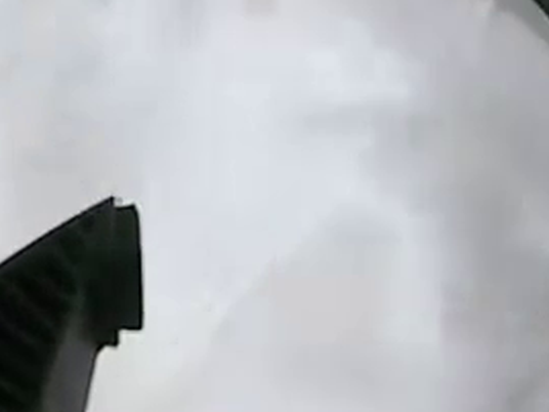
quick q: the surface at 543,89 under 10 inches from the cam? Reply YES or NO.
YES

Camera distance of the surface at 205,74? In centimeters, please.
approx. 17.1 centimeters

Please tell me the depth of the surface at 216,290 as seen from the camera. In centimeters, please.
approx. 18.9 centimeters

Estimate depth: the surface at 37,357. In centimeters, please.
approx. 10.0 centimeters

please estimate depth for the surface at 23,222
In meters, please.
approx. 0.203 meters

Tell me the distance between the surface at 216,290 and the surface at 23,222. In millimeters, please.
approx. 48 millimeters

